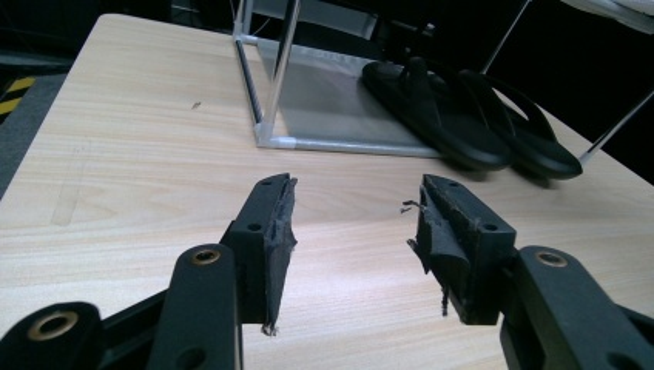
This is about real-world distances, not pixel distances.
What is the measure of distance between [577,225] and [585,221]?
0.081ft

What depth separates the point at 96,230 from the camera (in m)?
0.20

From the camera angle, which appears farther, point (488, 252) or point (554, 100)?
point (554, 100)

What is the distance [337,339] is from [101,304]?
0.13m

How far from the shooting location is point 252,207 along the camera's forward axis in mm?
85

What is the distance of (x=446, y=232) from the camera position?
8.6 centimetres

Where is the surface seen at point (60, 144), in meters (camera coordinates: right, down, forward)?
(-0.195, -0.030, 0.244)

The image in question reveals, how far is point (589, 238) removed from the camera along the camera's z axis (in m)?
0.36

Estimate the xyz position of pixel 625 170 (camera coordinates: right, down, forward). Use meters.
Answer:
(0.507, -0.026, 0.564)

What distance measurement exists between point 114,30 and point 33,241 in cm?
32.5

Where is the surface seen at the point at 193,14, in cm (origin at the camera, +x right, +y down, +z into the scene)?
(-83.5, -107.0, 208.2)

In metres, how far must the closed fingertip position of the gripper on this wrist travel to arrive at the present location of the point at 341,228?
0.15

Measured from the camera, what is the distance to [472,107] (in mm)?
425

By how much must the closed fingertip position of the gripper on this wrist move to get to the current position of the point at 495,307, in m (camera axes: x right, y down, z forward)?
(0.030, 0.021, -0.036)

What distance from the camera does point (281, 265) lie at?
0.09 m

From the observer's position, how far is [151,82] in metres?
0.34

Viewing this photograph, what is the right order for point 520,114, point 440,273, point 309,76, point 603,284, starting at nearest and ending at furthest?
point 440,273 < point 603,284 < point 309,76 < point 520,114

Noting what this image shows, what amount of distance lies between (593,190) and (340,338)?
45.8 cm

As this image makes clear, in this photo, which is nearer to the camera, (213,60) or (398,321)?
(398,321)

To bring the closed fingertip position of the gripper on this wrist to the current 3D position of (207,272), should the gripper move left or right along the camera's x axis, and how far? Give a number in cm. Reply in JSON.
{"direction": "left", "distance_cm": 3.3}

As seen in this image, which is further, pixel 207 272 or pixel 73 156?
pixel 73 156

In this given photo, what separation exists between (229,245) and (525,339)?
6.4 centimetres

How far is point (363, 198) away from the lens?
297 millimetres

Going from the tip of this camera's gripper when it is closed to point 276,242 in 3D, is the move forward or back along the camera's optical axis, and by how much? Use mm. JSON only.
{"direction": "back", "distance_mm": 33}

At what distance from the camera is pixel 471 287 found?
7.6 centimetres

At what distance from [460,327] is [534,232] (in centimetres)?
17.6

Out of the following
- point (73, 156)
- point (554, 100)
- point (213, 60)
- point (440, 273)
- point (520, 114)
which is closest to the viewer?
point (440, 273)
